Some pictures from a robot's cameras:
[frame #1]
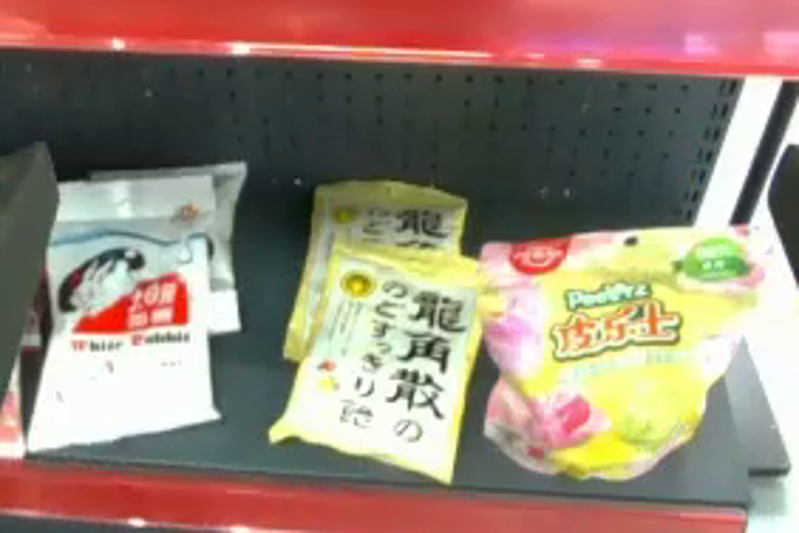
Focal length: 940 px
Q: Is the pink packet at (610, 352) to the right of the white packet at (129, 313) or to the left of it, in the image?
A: Right
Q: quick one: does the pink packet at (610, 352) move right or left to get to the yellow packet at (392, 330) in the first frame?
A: Left
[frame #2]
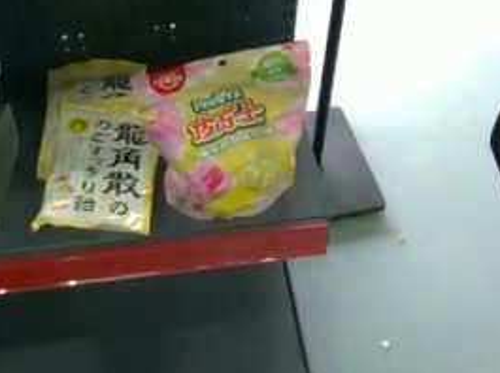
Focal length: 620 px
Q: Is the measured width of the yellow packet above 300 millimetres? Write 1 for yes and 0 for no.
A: 0
